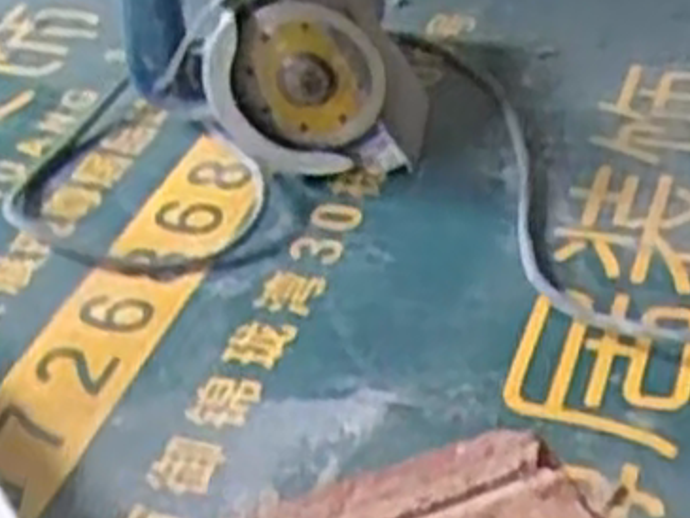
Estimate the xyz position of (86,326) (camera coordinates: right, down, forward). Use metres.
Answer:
(-0.143, 0.037, 0.753)

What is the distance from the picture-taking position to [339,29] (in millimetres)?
802

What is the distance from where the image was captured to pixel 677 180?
2.722ft

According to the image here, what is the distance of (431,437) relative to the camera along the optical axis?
2.192 feet

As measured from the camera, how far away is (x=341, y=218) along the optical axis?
82.0 cm

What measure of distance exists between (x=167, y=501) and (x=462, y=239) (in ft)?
0.804

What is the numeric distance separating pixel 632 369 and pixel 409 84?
266 millimetres

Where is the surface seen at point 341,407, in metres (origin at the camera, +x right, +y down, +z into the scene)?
(-0.002, 0.076, 0.690)

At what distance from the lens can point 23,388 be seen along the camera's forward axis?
0.714 m

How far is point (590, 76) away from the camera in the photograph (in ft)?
3.062

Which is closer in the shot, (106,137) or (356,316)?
(356,316)

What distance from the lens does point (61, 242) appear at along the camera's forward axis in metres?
0.812

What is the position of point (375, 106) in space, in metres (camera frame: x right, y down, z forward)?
(0.019, -0.094, 0.827)

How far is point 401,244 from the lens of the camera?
79.4 cm

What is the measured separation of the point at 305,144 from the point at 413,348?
7.17 inches

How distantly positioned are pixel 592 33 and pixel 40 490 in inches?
20.63

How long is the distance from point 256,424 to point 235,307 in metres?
0.089

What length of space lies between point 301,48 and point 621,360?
0.271 metres

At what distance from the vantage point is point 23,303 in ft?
2.561
